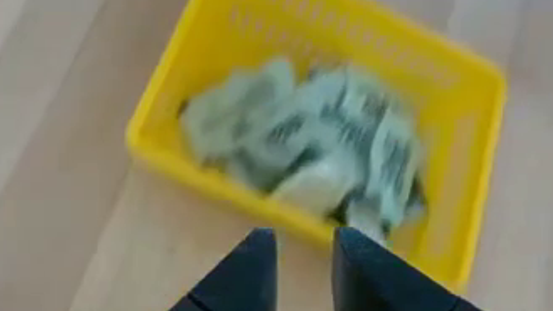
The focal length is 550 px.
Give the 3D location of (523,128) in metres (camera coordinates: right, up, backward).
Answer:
(0.149, 0.016, -0.341)

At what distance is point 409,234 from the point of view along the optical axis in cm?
26.9

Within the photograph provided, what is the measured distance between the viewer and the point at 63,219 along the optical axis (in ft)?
0.783

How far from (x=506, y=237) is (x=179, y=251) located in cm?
18.5

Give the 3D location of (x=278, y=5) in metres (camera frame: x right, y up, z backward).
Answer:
(0.000, 0.073, -0.267)

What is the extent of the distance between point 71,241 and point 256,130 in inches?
3.91

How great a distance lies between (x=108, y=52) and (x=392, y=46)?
5.55 inches

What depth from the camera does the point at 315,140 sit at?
0.855ft

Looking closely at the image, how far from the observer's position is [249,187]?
0.260 meters

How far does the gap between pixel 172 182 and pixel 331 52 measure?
10.5 centimetres

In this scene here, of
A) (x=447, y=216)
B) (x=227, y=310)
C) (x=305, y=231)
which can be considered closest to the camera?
(x=227, y=310)

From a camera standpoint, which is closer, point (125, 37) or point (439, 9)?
point (125, 37)

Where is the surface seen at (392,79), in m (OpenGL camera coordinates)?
(0.060, 0.039, -0.289)

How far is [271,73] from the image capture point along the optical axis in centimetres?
26.4

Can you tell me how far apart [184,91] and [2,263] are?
0.113m

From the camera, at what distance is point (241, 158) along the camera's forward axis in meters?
0.263

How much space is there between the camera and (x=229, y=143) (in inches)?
10.31

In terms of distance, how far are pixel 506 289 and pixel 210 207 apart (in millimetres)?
170

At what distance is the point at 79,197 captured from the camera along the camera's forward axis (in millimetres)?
244

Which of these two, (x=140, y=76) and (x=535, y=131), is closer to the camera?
(x=140, y=76)

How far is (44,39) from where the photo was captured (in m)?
0.259

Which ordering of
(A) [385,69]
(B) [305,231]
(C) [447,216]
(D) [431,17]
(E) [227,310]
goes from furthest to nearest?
(D) [431,17]
(A) [385,69]
(C) [447,216]
(B) [305,231]
(E) [227,310]

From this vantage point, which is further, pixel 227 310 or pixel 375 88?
pixel 375 88
